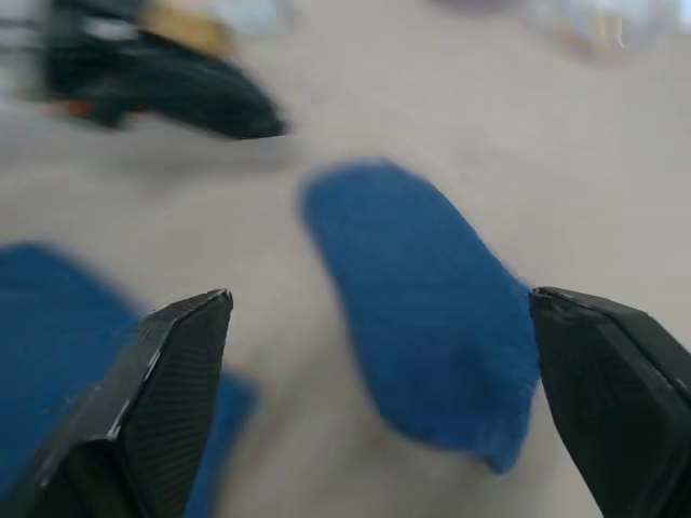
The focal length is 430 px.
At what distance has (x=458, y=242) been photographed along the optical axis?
0.642 feet

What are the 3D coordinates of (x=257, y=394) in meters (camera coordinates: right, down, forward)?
(-0.028, 0.047, 0.146)

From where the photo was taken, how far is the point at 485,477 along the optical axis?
0.120 metres

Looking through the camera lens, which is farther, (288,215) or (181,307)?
(288,215)

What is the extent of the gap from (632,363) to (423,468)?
78 millimetres

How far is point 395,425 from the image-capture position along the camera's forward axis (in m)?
0.137

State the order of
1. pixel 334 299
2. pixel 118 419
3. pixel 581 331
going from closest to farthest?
pixel 118 419 < pixel 581 331 < pixel 334 299

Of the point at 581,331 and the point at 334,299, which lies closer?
the point at 581,331

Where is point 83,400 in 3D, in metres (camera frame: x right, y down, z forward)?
(-0.036, 0.020, 0.059)

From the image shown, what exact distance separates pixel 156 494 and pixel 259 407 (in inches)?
3.25

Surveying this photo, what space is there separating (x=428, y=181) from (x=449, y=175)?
15mm

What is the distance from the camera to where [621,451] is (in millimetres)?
66

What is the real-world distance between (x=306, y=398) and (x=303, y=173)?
0.128 metres

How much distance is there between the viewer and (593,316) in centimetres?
7.5

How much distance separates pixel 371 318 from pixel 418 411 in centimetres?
4.1

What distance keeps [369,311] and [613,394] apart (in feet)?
0.350

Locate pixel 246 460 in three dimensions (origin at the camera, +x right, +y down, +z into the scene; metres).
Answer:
(-0.029, 0.062, 0.131)

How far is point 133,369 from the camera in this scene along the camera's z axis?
6.3 centimetres

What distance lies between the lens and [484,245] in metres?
0.194

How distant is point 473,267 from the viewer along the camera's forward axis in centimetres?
18.3

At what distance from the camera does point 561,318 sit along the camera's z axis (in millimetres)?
86

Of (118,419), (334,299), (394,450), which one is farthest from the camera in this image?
(334,299)
